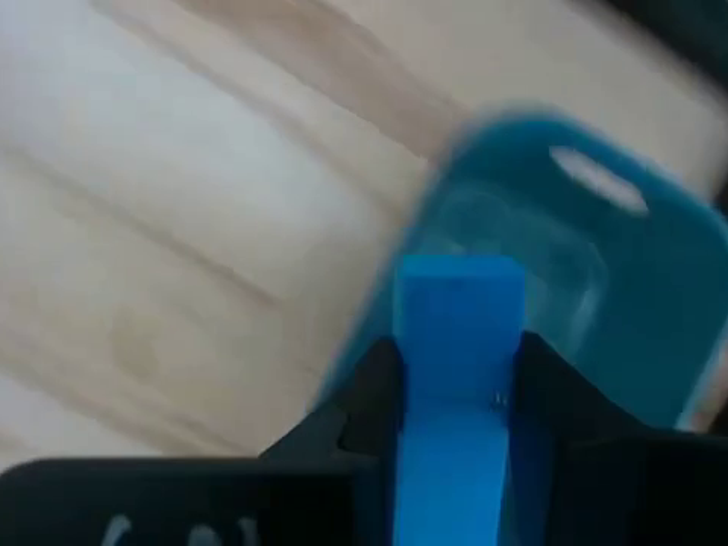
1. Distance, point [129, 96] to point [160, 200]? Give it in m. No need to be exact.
0.04 m
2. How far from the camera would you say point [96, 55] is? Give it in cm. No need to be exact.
18 cm
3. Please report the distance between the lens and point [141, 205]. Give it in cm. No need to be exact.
19 cm
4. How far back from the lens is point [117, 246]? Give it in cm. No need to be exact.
19 cm
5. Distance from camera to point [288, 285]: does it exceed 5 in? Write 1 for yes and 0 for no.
1
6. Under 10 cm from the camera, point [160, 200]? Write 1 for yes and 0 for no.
0
